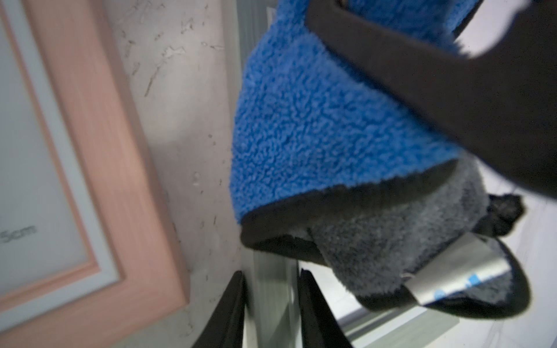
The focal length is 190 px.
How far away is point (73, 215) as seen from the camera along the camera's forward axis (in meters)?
0.070

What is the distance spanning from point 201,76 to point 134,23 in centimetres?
3.1

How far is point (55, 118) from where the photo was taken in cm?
6.8

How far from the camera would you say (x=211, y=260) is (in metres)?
0.092

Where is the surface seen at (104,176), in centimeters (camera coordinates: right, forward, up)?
(-6.5, 7.3, -0.2)

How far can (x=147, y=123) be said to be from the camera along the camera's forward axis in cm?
8.2

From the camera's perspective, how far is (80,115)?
0.234ft

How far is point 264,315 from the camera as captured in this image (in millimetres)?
86

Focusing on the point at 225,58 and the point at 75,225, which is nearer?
the point at 75,225

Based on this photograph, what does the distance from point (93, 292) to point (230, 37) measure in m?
0.115

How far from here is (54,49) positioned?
0.070 meters

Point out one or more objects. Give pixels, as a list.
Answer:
- white tag (457, 274)
- cloth (301, 120)

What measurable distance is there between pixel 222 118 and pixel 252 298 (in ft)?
0.256

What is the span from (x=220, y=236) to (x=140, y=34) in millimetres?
89

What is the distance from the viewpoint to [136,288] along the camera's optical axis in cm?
8.0

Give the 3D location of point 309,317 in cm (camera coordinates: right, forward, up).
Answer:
(1.2, 6.8, -4.8)
